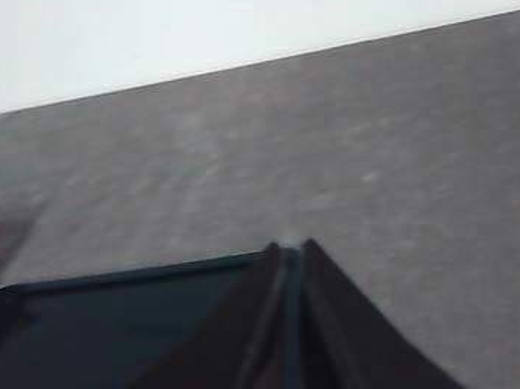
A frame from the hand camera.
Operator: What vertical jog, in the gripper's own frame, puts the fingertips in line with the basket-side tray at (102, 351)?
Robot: 240 millimeters down
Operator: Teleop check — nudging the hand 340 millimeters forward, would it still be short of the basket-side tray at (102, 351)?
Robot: nope
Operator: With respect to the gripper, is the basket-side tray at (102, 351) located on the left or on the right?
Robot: left
